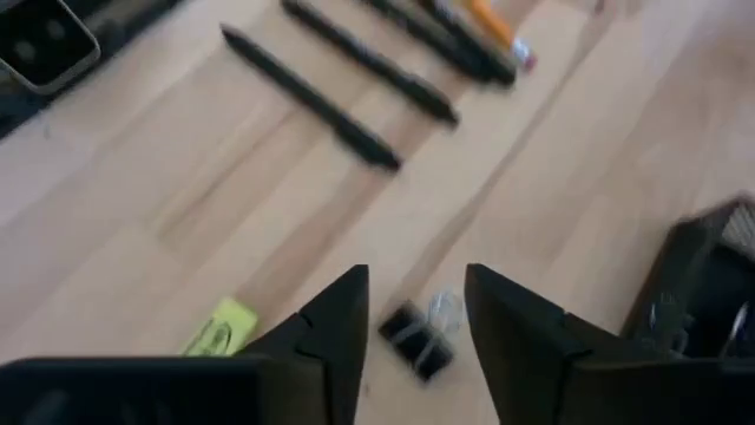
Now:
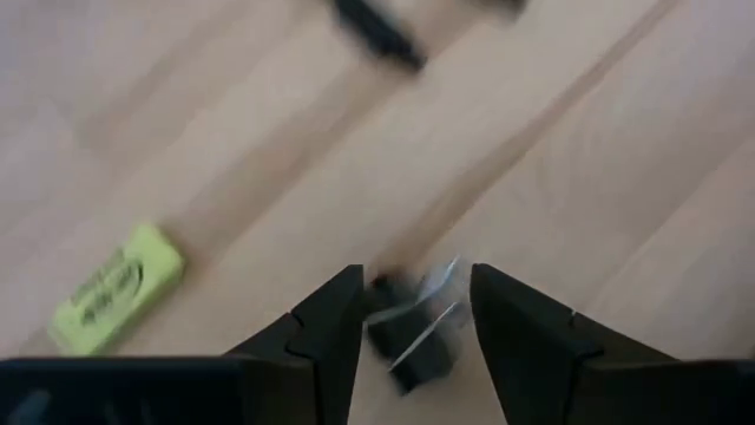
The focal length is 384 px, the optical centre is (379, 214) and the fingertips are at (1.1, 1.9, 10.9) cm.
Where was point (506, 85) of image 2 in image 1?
[455, 174]
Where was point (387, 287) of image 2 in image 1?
[399, 315]
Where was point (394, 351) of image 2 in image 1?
[415, 356]
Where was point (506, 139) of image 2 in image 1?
[458, 211]
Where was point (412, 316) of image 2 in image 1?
[422, 332]
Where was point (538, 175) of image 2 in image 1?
[480, 232]
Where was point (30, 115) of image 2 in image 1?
[114, 228]
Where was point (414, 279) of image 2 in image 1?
[416, 309]
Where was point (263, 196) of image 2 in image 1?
[304, 268]
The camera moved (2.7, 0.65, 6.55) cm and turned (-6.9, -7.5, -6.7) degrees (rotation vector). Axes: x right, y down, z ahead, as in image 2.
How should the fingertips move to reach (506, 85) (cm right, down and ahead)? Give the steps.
Same point in image 1: (455, 174)
Lens distortion: small
Without the rotation = (455, 174) rotated by (6.9, 7.5, 6.7) degrees = (518, 137)
Parallax in y = 137 - 85 = 52 px
Pixels from centre = 137 - 214 = -77 px
Depth = (focal length * move down - pixels from centre * move ahead) / parallax = (384 * 0.65 - (-77) * 6.55) / 52 = (249.6 - (-504.35)) / 52 = 753.95 / 52 = 14.5 cm
Right of the camera = (x - centre x) * depth / focal length = (506 - 379) * 14.5 / 384 = 4.8 cm
Down from the camera = (y - centre y) * depth / focal length = (85 - 214) * 14.5 / 384 = -4.9 cm
Offset = (right, down, depth) - fingertips = (4.8, -4.9, 14.5) - (1.1, 1.9, 10.9) = (3.7, -6.8, 3.6) cm
Between the fingers? no
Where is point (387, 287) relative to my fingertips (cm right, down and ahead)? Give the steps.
Same point in image 1: (399, 315)
Lens distortion: small
Without the rotation = (399, 315) rotated by (6.9, 7.5, 6.7) degrees = (440, 272)
Parallax in x = 440 - 387 = 53 px
Pixels from centre = 440 - 379 = 61 px
Depth = (focal length * move right - pixels from centre * move ahead) / parallax = (384 * 2.7 - 61 * 6.55) / 53 = (1036.8 - 399.55) / 53 = 637.25 / 53 = 12.0 cm
Right of the camera = (x - centre x) * depth / focal length = (387 - 379) * 12.0 / 384 = 0.2 cm
Down from the camera = (y - centre y) * depth / focal length = (287 - 214) * 12.0 / 384 = 2.3 cm
Offset = (right, down, depth) - fingertips = (0.2, 2.3, 12.0) - (1.1, 1.9, 10.9) = (-0.9, 0.4, 1.1) cm
Between the fingers? maybe
